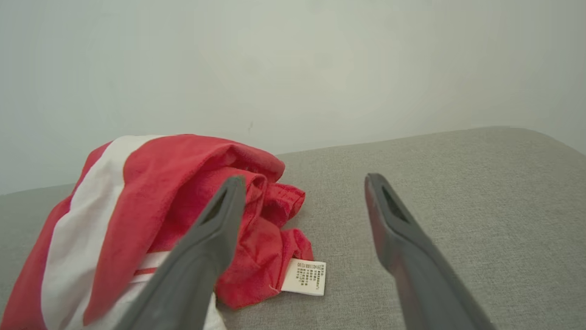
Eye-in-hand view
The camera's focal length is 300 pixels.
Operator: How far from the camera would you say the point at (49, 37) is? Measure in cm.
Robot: That's 62.0 centimeters.
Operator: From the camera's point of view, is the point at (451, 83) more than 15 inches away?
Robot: yes
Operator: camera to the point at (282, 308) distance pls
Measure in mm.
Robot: 225 millimeters or so.
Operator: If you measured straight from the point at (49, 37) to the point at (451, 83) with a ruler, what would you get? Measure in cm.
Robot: ~81.4 centimeters
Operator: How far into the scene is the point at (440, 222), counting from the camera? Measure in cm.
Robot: Its depth is about 27.1 centimeters.
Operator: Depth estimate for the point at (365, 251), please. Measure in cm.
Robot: Depth: 25.7 centimeters.
